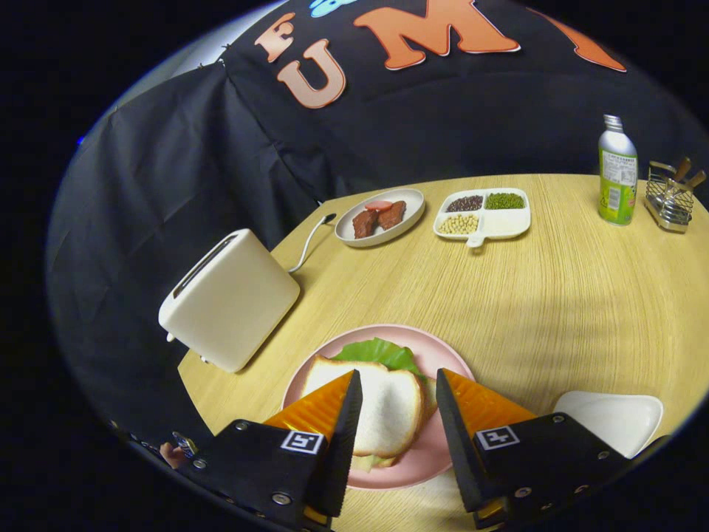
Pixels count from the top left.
The distance separating point column 284, row 210 and the round wooden table at column 583, row 295 is roughly 46.9 inches.
The actual distance between point column 318, row 304 and point column 222, row 394 is close to 10.7 inches.
Point column 546, row 340 lies at roughly 6.6 inches from the camera.
Of the round wooden table at column 583, row 295 and point column 284, row 210, the camera is farther from point column 284, row 210.
The distance from the camera to point column 459, row 156 exceeds that to point column 318, row 304 by 7.5 inches.
From the viewpoint of this photo, point column 473, row 299 is 10.1 inches away.
Point column 222, row 394 lies at roughly 12.8 inches from the camera.
